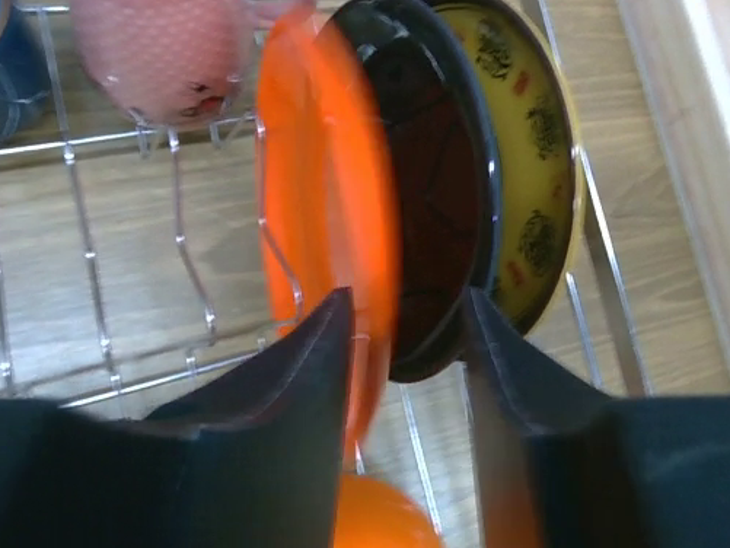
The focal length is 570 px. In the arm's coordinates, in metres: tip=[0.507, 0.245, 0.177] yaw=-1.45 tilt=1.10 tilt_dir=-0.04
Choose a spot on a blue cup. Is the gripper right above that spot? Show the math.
Blue cup: pixel (5, 67)
Spot straight below the gripper: (385, 309)
Gap right in the image ~ -0.127 m
Gap up in the image ~ 0.086 m
Image right, in the arm's axes = (cos(yaw), sin(yaw)) = (cos(-1.45), sin(-1.45)) = (0.121, -0.993)
Image up, in the arm's axes = (-sin(yaw), cos(yaw)) = (0.993, 0.121)
Move = gap right * image right + gap up * image up = -0.127 * (0.121, -0.993) + 0.086 * (0.993, 0.121) = (0.070, 0.137) m
Goal = tip + move = (0.507, 0.245) + (0.070, 0.137) = (0.577, 0.382) m
Distance to move = sqrt(0.070**2 + 0.137**2) = 0.154 m
Lined up (within 0.02 m)? 0.154 >= 0.02, so no
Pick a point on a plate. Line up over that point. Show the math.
Plate: pixel (525, 89)
Spot straight below the gripper: (385, 309)
Gap right in the image ~ 0.050 m
Gap up in the image ~ 0.079 m
Image right, in the arm's axes = (cos(yaw), sin(yaw)) = (cos(-1.45), sin(-1.45)) = (0.121, -0.993)
Image up, in the arm's axes = (-sin(yaw), cos(yaw)) = (0.993, 0.121)
Move = gap right * image right + gap up * image up = 0.050 * (0.121, -0.993) + 0.079 * (0.993, 0.121) = (0.084, -0.040) m
Goal = tip + move = (0.507, 0.245) + (0.084, -0.040) = (0.591, 0.205) m
Distance to move = sqrt(0.084**2 + (-0.040)**2) = 0.093 m
Lined up before the move (within 0.02 m)? 0.093 >= 0.02, so no
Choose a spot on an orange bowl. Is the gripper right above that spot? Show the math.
Orange bowl: pixel (328, 206)
Spot straight below the gripper: (385, 309)
Gap right in the image ~ -0.016 m
Gap up in the image ~ 0.034 m
Image right, in the arm's axes = (cos(yaw), sin(yaw)) = (cos(-1.45), sin(-1.45)) = (0.121, -0.993)
Image up, in the arm's axes = (-sin(yaw), cos(yaw)) = (0.993, 0.121)
Move = gap right * image right + gap up * image up = -0.016 * (0.121, -0.993) + 0.034 * (0.993, 0.121) = (0.032, 0.020) m
Goal = tip + move = (0.507, 0.245) + (0.032, 0.020) = (0.539, 0.265) m
Distance to move = sqrt(0.032**2 + 0.020**2) = 0.038 m
Lined up (within 0.02 m)? 0.038 >= 0.02, so no
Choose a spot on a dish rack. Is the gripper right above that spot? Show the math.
Dish rack: pixel (114, 373)
Spot straight below the gripper: (385, 309)
Gap right in the image ~ -0.096 m
Gap up in the image ~ -0.023 m
Image right, in the arm's axes = (cos(yaw), sin(yaw)) = (cos(-1.45), sin(-1.45)) = (0.121, -0.993)
Image up, in the arm's axes = (-sin(yaw), cos(yaw)) = (0.993, 0.121)
Move = gap right * image right + gap up * image up = -0.096 * (0.121, -0.993) + (-0.023) * (0.993, 0.121) = (-0.034, 0.093) m
Goal = tip + move = (0.507, 0.245) + (-0.034, 0.093) = (0.473, 0.338) m
Distance to move = sqrt((-0.034)**2 + 0.093**2) = 0.099 m
Lined up (within 0.02 m)? 0.099 >= 0.02, so no
